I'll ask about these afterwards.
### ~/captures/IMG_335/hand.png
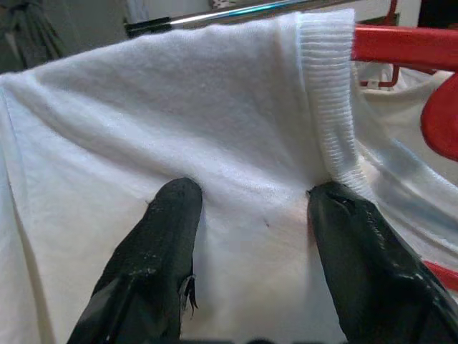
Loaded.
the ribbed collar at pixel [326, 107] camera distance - 0.078 meters
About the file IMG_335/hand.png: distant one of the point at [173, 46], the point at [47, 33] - The point at [47, 33]
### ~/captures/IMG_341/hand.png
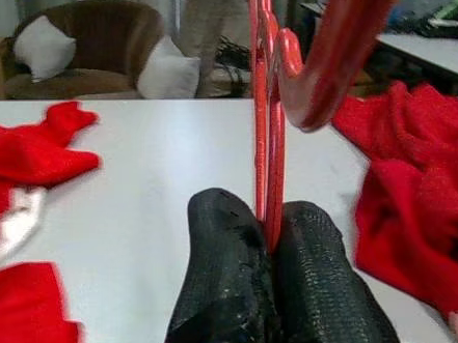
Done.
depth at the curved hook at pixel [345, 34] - 0.051 meters
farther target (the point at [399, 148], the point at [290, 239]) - The point at [399, 148]
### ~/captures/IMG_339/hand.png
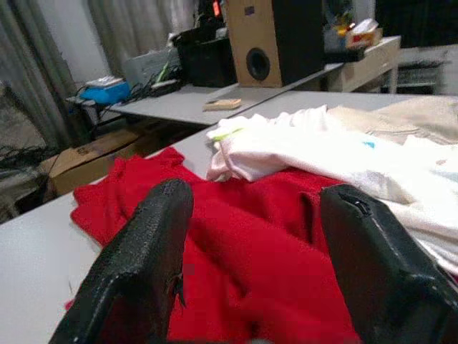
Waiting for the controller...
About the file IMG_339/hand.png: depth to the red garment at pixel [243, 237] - 0.221 meters
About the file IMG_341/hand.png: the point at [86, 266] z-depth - 0.326 meters
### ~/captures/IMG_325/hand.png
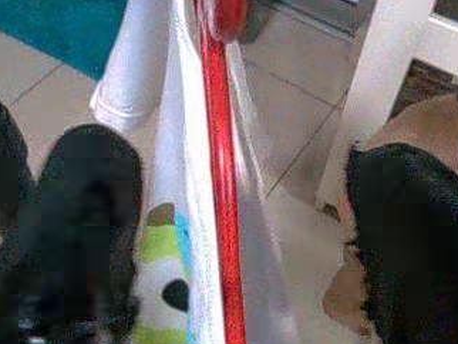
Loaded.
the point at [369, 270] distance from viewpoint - 0.093 meters
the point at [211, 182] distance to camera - 0.103 meters
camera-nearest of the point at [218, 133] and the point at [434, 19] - The point at [218, 133]
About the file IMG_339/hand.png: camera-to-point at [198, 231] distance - 0.252 meters
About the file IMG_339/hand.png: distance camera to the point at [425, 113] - 0.480 meters
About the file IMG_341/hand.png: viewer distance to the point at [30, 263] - 0.284 meters
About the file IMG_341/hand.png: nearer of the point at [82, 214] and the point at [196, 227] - The point at [196, 227]
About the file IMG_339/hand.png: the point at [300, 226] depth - 0.243 meters
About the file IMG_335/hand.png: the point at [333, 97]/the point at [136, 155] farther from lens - The point at [136, 155]
